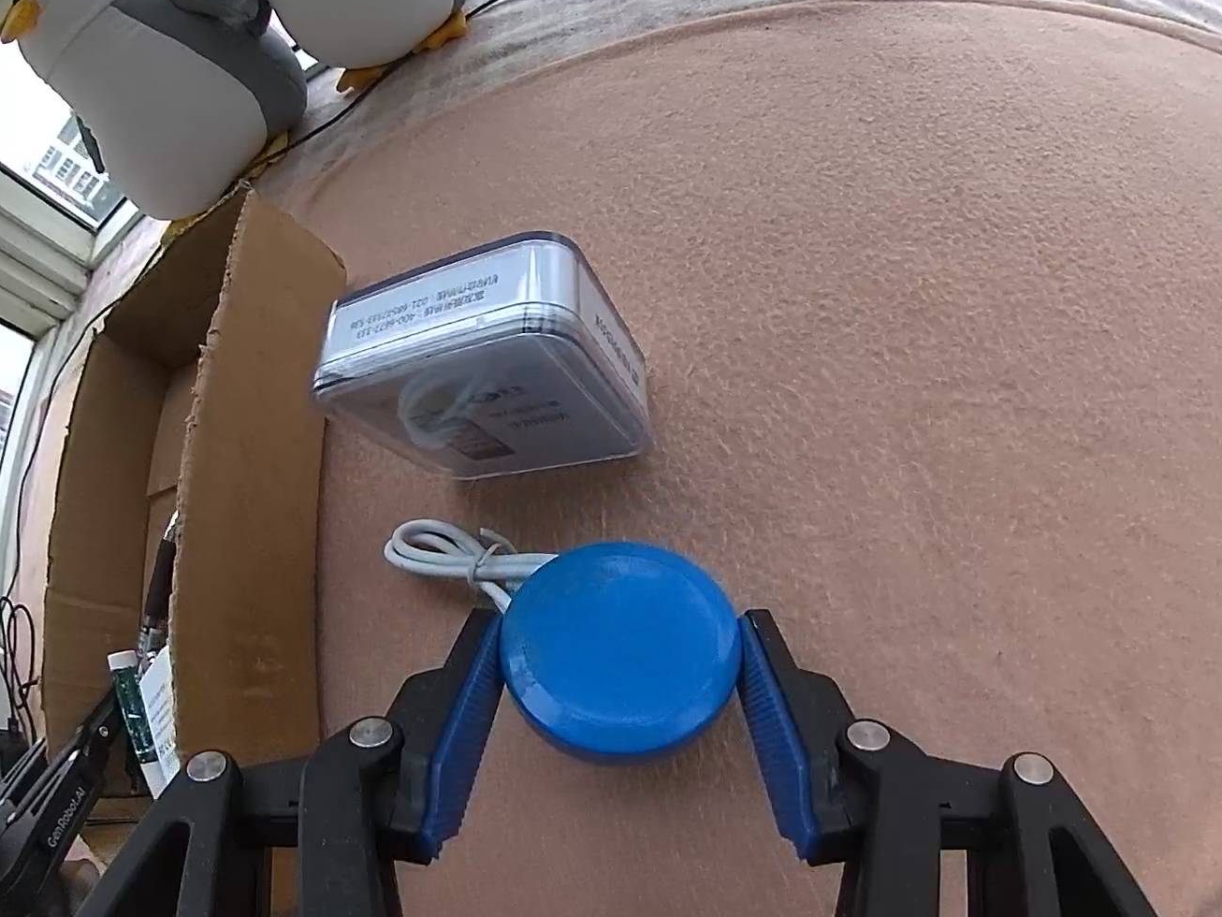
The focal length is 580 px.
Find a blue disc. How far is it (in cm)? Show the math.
Pixel: (617, 641)
Opposite edges: (502, 662), (738, 641)
Size in pixels = √((738 - 502)² + (662 - 641)²) = 237 px
Real size ≈ 4.7 cm
Distance = focal length · real size / size in pixels = 580 · 4.7 / 237 = 11.5 cm
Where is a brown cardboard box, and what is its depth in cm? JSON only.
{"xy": [196, 413], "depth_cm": 13.6}
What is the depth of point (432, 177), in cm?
23.6
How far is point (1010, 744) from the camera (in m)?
0.11
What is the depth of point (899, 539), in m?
0.13
